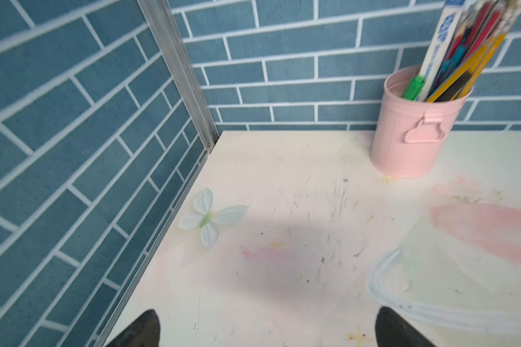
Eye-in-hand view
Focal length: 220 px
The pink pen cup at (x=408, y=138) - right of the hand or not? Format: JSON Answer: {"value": true}
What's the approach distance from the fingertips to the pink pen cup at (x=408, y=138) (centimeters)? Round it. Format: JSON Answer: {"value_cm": 23}
